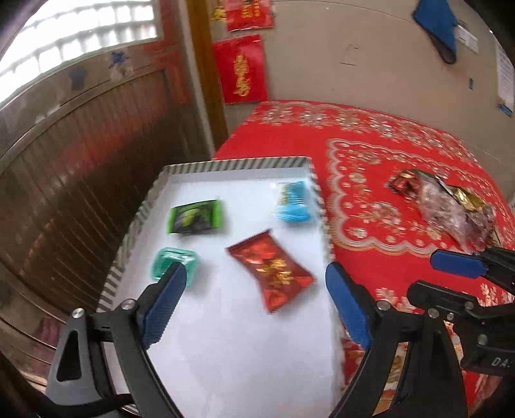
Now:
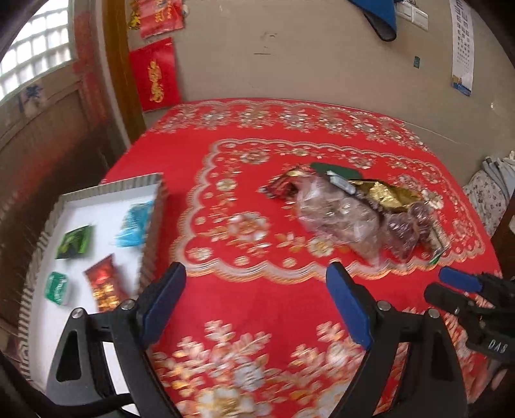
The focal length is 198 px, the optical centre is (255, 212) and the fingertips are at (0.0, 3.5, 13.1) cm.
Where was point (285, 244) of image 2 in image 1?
[414, 229]
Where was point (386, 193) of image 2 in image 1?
[464, 198]
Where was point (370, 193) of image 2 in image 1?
[455, 197]
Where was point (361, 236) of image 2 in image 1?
[458, 227]
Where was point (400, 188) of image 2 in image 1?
[472, 195]
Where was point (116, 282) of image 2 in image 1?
[287, 257]
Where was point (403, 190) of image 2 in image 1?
[474, 197]
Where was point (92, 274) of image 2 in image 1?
[245, 249]
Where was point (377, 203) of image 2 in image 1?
[462, 204]
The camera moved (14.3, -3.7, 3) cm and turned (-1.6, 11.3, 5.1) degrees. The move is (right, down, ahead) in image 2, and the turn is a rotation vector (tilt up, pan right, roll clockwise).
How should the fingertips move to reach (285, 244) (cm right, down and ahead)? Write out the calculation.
Match in image 1: (414, 229)
Lens distortion: too large to triangulate
Depth ≈ 21.8 cm
Right of the camera = (x - centre x) · depth / focal length = (285 - 255) · 21.8 / 198 = 3.3 cm
Down from the camera = (y - centre y) · depth / focal length = (244 - 212) · 21.8 / 198 = 3.5 cm
From the fingertips = (right, down, depth) - fingertips = (3.3, 3.5, 21.8) - (0.0, 3.5, 13.1) = (3.3, 0.0, 8.7) cm
If I closed now, would that point be between the fingertips? no
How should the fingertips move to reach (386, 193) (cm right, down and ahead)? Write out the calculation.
Match in image 1: (464, 198)
Lens distortion: too large to triangulate
Depth ≈ 24.1 cm
Right of the camera ≈ 19.0 cm
Down from the camera ≈ -2.8 cm
From the fingertips = (right, down, depth) - fingertips = (19.0, -2.8, 24.1) - (0.0, 3.5, 13.1) = (19.0, -6.3, 11.0) cm
If I closed now, would that point be between the fingertips? no
